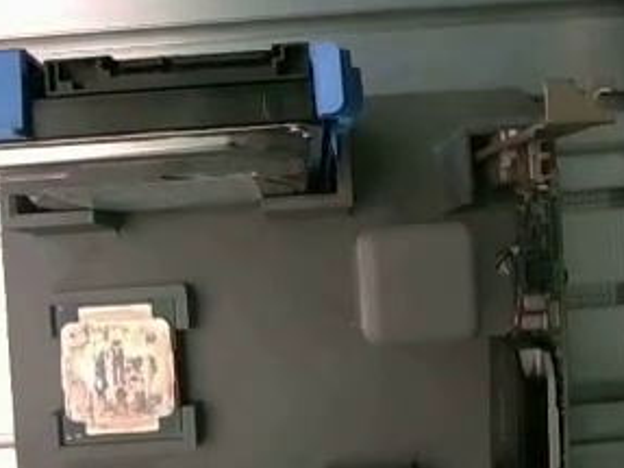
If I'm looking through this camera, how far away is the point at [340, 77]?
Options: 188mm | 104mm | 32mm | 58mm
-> 188mm
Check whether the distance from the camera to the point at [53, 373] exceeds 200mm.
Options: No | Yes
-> Yes
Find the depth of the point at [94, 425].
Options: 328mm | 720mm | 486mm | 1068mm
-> 328mm
